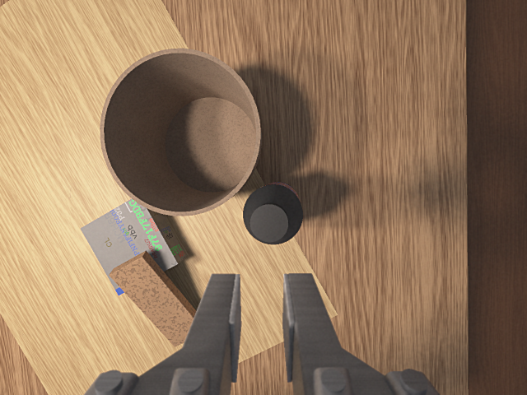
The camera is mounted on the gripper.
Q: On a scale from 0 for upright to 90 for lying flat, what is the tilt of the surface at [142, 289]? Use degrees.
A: 72
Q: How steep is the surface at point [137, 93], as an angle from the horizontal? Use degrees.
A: 85
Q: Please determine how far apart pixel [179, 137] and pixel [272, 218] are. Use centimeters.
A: 21.4
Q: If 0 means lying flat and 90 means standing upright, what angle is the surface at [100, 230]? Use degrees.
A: 0
